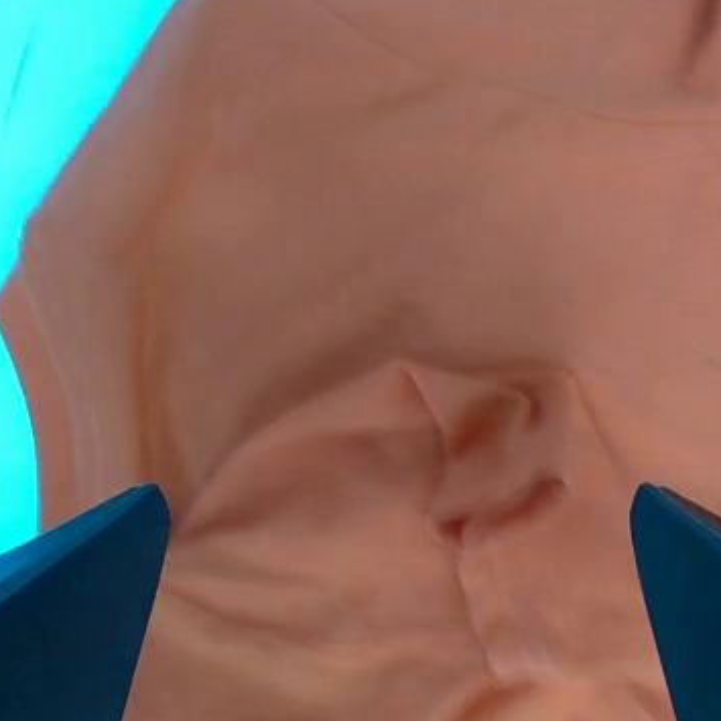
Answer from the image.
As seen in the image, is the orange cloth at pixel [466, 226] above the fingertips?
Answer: Yes.
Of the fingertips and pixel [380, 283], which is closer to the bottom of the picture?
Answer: The fingertips are nearer the bottom of the picture than pixel [380, 283].
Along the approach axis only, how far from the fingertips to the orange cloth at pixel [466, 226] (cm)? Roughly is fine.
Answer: 13 centimetres from the fingertips.
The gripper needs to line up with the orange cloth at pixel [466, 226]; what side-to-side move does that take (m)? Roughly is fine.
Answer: That's 0.02 metres to the right.
